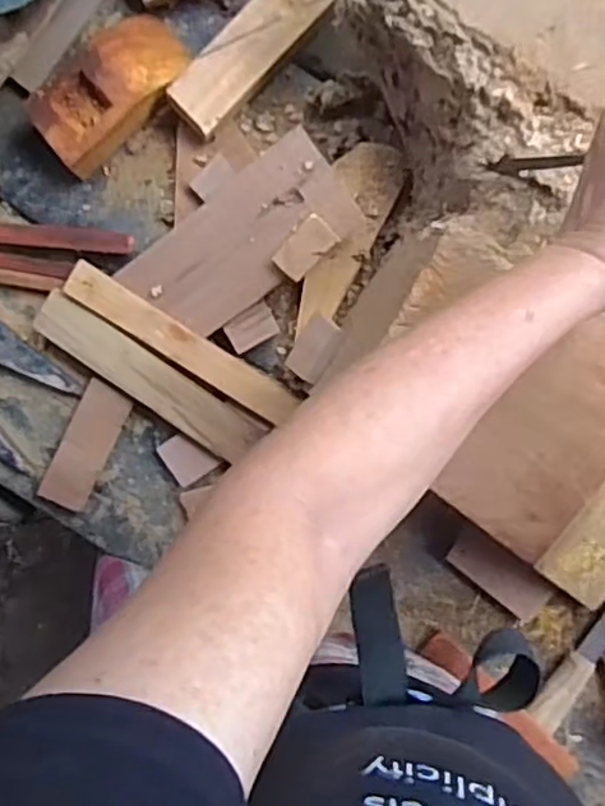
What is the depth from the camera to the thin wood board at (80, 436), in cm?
67.0
